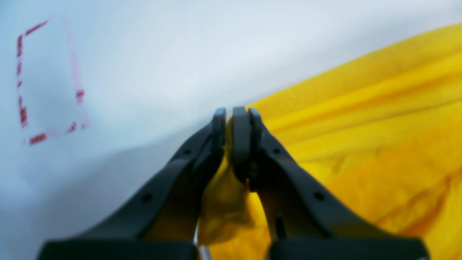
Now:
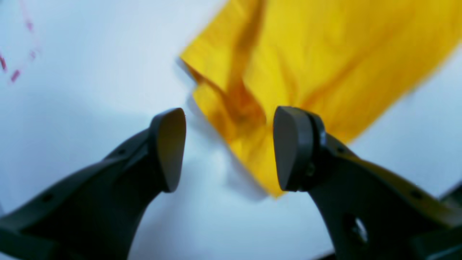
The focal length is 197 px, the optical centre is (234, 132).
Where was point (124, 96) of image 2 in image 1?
hidden
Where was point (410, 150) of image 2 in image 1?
out of view
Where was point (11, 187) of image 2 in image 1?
out of view
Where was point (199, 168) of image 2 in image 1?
out of view
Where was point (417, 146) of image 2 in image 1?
out of view
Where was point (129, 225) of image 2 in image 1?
on the gripper
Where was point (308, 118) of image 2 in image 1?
on the gripper
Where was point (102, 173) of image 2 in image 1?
on the gripper
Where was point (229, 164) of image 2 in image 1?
out of view
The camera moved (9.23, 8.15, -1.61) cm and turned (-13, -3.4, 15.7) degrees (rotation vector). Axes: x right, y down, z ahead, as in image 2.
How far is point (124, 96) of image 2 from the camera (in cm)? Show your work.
In image 1: hidden, so can't triangulate
Estimated depth ≈ 22.4 cm
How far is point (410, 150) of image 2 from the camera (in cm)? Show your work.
In image 1: out of view, so can't triangulate
Estimated depth ≈ 18.6 cm
